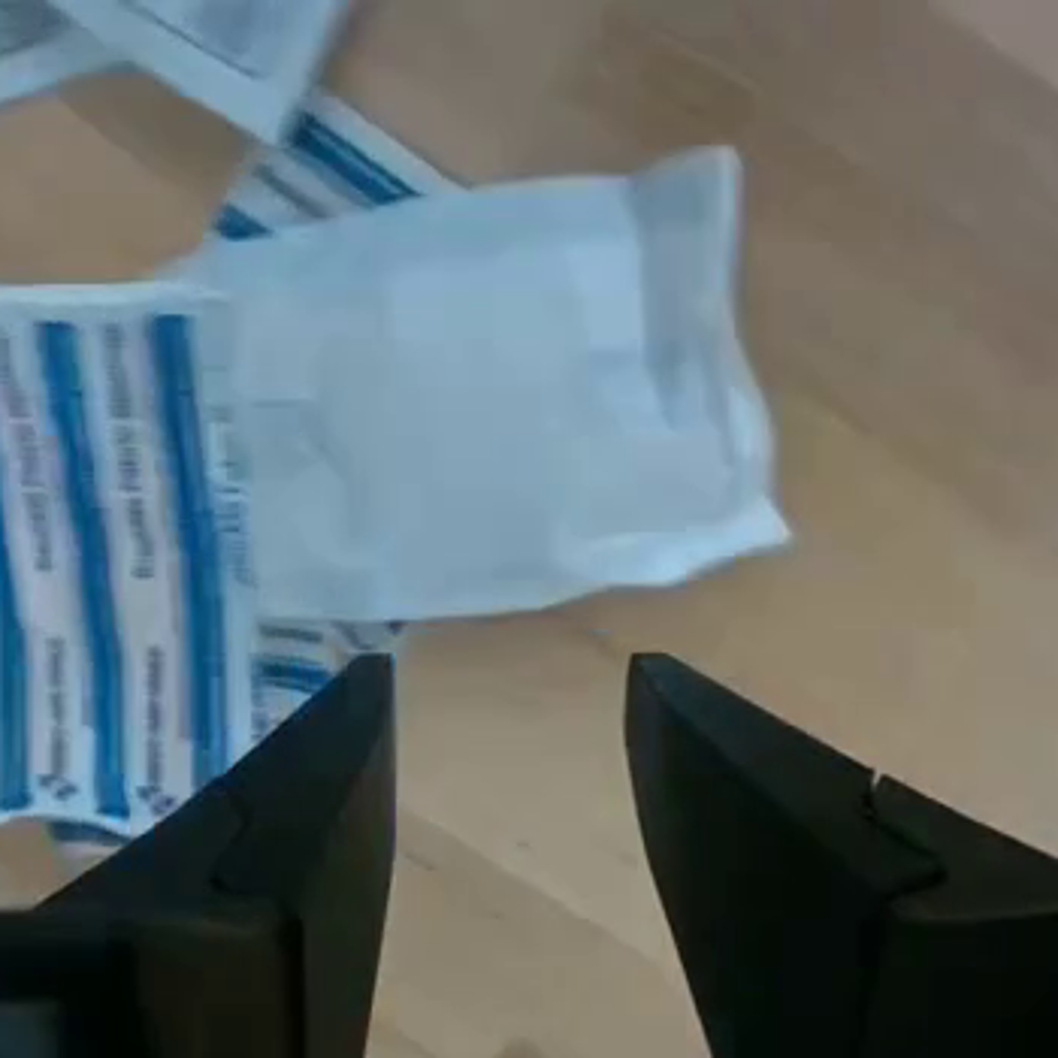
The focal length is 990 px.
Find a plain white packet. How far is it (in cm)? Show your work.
Pixel: (509, 433)
Edge pixels: (248, 442), (746, 356)
Span in pixels = √((746 - 248)² + (442 - 356)²) = 505 px
Physical span ≈ 7.0 cm
Distance from the camera = focal length · physical span / span in pixels = 990 · 7.0 / 505 = 13.7 cm
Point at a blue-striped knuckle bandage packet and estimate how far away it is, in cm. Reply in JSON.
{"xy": [64, 376], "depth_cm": 14.8}
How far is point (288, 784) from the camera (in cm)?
7.5
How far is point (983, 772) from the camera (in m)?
0.141
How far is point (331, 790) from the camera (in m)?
0.074
